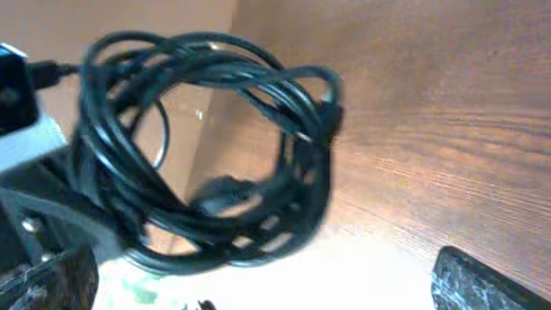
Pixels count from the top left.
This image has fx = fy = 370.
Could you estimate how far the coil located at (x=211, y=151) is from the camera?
The camera is separated from the coil located at (x=211, y=151) by 85.4 cm.
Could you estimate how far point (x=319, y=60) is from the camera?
The camera is separated from point (x=319, y=60) by 50.2 cm.
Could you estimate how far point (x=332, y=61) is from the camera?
The camera is separated from point (x=332, y=61) by 47.4 cm.
